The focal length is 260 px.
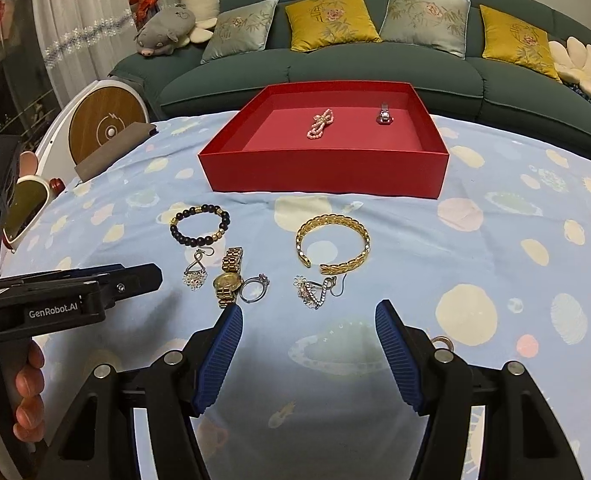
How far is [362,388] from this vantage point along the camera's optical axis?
0.134 m

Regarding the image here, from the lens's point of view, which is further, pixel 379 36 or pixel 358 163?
pixel 379 36

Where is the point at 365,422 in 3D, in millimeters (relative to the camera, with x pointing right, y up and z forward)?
(38, -104, 119)

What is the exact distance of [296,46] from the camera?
3.234 ft

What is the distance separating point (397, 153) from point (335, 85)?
0.817 ft

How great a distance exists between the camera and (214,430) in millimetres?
126

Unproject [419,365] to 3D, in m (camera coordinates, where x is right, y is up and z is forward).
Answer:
(0.040, -0.041, 0.071)

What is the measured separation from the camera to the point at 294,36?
0.996 metres

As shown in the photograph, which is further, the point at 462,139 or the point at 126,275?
the point at 462,139

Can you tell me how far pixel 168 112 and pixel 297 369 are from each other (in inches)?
53.30

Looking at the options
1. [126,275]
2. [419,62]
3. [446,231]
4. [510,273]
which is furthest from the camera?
[419,62]

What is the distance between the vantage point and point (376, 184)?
0.229 m

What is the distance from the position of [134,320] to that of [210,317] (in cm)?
7.6

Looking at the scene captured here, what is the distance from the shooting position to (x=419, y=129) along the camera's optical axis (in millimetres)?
291

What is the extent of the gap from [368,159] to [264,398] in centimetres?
19.8

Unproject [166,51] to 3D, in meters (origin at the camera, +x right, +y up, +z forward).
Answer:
(-0.690, 0.982, 0.994)

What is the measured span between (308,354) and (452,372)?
0.340ft

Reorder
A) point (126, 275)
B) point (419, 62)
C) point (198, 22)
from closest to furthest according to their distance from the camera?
point (126, 275), point (419, 62), point (198, 22)

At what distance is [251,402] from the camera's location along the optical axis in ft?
0.451

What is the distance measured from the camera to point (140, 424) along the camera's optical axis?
0.128 meters

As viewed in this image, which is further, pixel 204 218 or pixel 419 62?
pixel 419 62

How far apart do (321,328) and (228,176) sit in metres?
0.178

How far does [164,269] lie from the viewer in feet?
0.725
